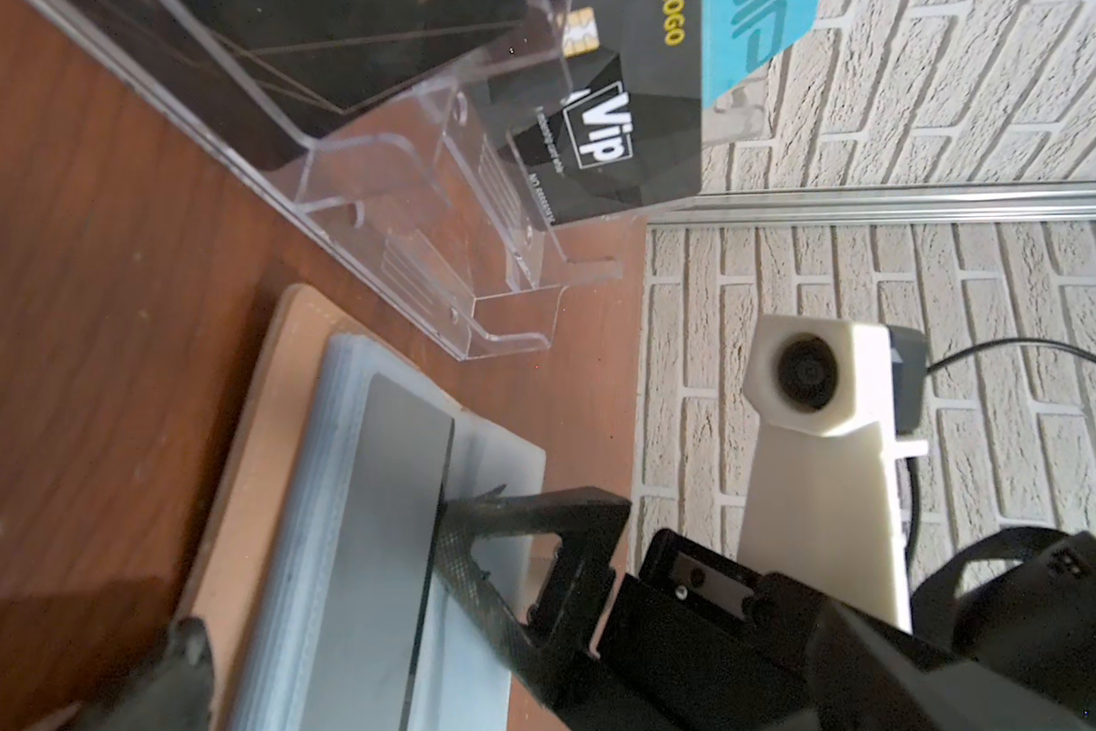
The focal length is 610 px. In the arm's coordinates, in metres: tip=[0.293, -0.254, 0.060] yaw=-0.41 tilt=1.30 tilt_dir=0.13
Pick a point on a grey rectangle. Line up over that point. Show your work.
Grey rectangle: at (394, 577)
Going straight down, the gripper lands at: (300, 614)
Error right in the image: about 0.035 m
Error up in the image: about -0.006 m (measured parallel to the ground, though from here the point appears above the landing spot)
Image right, in the arm's axes = (cos(yaw), sin(yaw)) = (cos(-0.41), sin(-0.41)) = (0.917, -0.399)
Image up, in the arm's axes = (-sin(yaw), cos(yaw)) = (0.399, 0.917)
Move = error right * image right + error up * image up = 0.035 * (0.917, -0.399) + (-0.006) * (0.399, 0.917) = (0.030, -0.019) m
Goal = tip + move = (0.293, -0.254) + (0.030, -0.019) = (0.323, -0.273) m
Length of the move = sqrt(0.030^2 + (-0.019)^2) = 0.036 m
Lined up before the move (within 0.02 m)? 0.036 >= 0.02, so no
